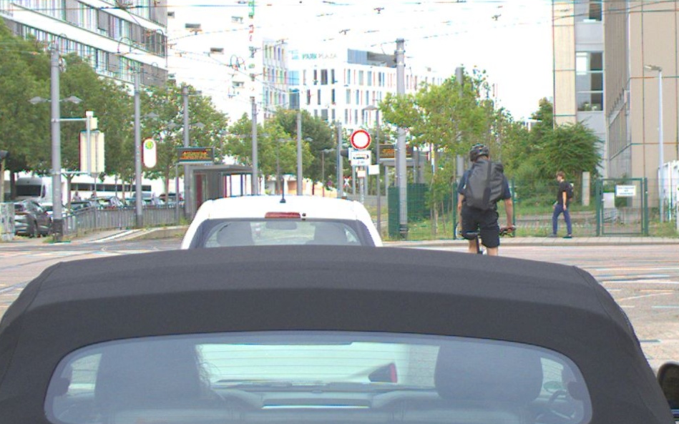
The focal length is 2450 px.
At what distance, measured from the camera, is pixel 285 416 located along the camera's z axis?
256 inches

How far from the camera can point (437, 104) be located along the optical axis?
77.0 meters

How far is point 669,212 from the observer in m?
71.4

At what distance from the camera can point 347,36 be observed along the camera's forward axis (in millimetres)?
70457

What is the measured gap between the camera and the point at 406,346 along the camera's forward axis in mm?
4569

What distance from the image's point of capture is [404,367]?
4.58 m

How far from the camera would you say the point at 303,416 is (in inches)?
252
